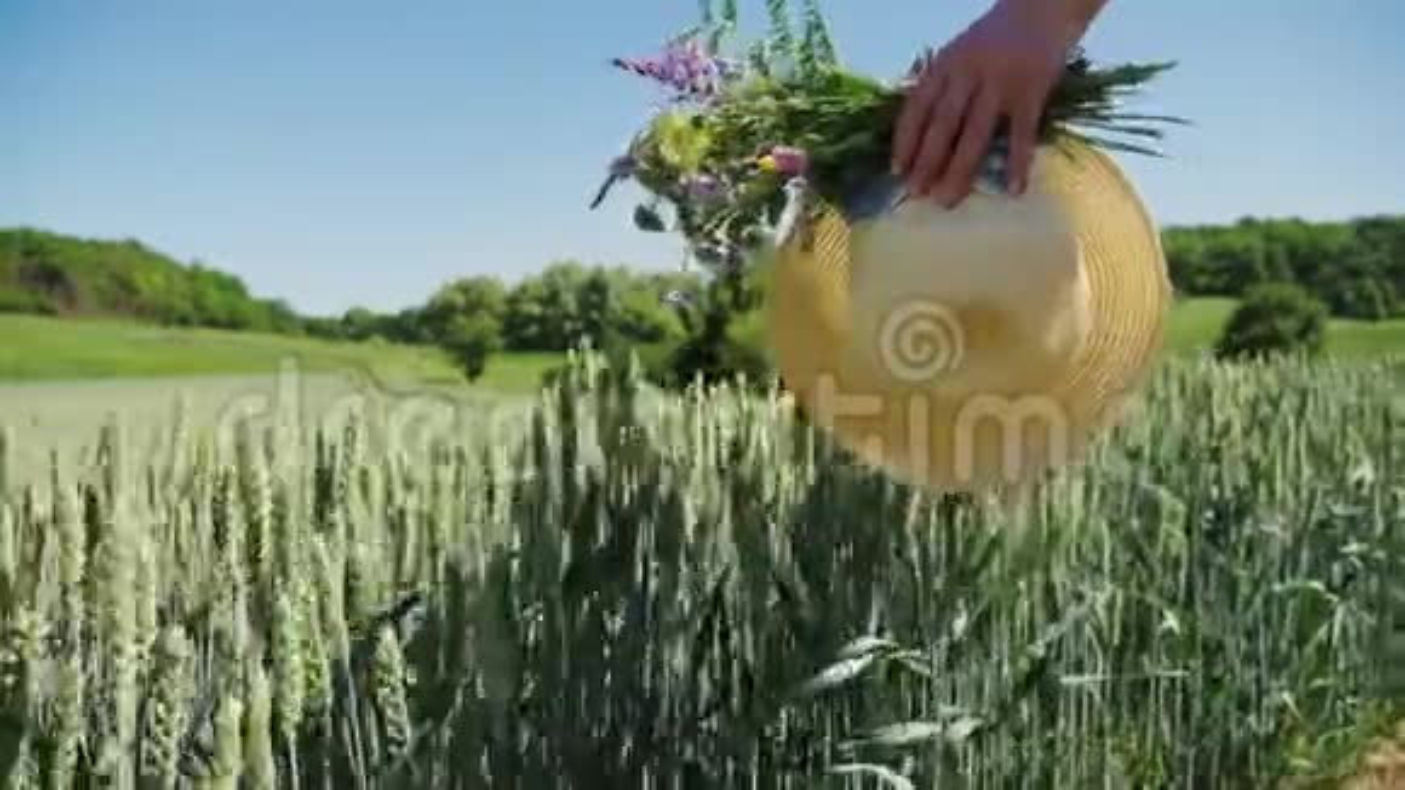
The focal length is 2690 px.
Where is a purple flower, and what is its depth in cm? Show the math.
Location: (684, 69)
Edges: (614, 61), (735, 71)
Size in pixels = √((735 − 614)² + (71 − 61)²) = 121 px
Actual size ≈ 11.8 cm
Depth = focal length × actual size / size in pixels = 2690 × 11.8 / 121 = 262.3 cm
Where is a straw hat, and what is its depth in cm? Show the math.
Location: (977, 325)
Edges: (783, 379), (1161, 272)
Size in pixels = √((1161 − 783)² + (379 − 272)²) = 393 px
Actual size ≈ 32.8 cm
Depth = focal length × actual size / size in pixels = 2690 × 32.8 / 393 = 224.5 cm
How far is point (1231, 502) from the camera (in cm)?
350.0
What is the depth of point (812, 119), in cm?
229.7
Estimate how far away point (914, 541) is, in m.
2.573
